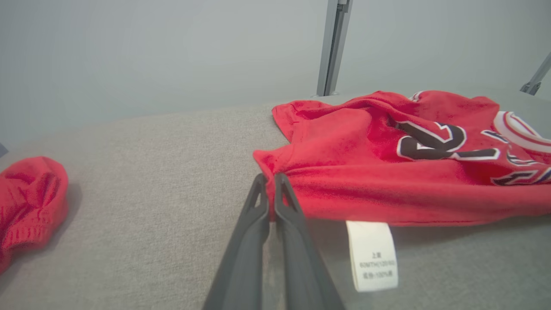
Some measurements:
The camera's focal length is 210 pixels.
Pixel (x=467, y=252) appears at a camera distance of 15.5 cm.
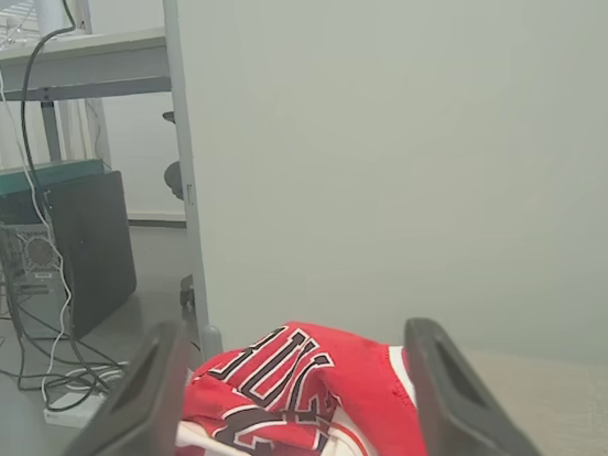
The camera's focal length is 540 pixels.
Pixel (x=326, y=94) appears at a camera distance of 81.2 cm.
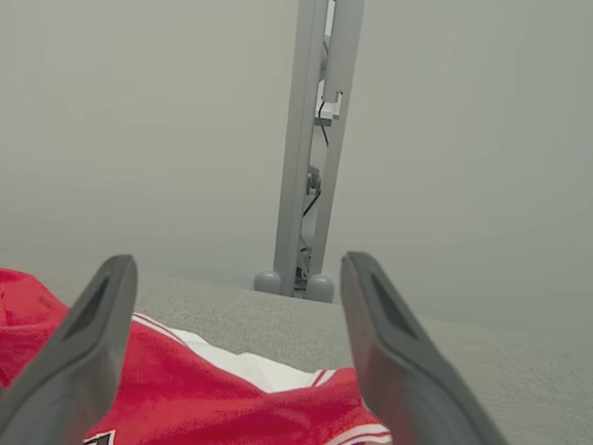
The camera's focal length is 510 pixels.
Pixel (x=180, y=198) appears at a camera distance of 68.8 cm.
